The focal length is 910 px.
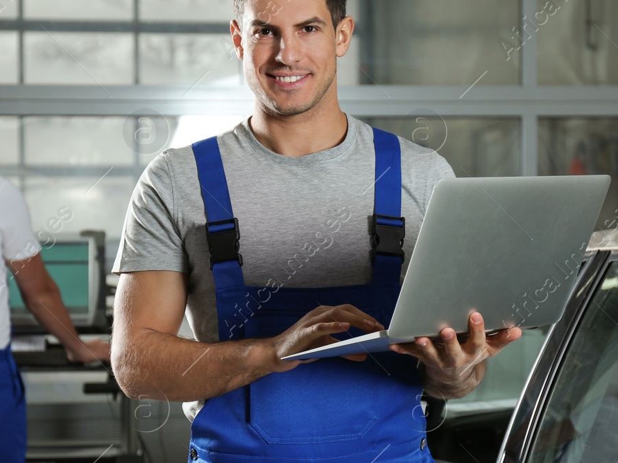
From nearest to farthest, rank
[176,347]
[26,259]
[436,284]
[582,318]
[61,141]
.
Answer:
[436,284]
[176,347]
[582,318]
[26,259]
[61,141]

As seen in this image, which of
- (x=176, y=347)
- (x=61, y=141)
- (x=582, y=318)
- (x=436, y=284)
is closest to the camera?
(x=436, y=284)

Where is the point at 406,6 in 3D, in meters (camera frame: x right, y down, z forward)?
(0.41, -0.95, 3.90)

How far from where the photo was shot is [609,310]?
1438 millimetres

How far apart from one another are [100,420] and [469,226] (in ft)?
9.42

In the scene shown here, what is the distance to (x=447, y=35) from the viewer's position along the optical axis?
3914 mm

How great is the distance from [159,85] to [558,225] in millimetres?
2747

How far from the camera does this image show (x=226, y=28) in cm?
384

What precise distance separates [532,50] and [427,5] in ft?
1.58

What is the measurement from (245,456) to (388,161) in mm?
479

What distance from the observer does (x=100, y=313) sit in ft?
10.1

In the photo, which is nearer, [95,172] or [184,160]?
[184,160]

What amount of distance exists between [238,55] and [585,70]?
9.55ft

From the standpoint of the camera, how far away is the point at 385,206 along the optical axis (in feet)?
4.38

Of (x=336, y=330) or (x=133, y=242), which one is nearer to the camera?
(x=336, y=330)

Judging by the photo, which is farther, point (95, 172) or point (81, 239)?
point (95, 172)

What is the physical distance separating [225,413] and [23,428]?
1.59 m

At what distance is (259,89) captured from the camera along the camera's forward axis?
4.42ft

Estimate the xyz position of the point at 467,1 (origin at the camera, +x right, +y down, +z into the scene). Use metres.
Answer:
(0.67, -0.97, 3.91)

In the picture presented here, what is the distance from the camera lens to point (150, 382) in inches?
50.0

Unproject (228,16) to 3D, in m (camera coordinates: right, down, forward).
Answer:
(-0.34, -0.90, 3.85)

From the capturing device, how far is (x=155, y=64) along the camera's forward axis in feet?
12.4

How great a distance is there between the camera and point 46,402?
310 cm
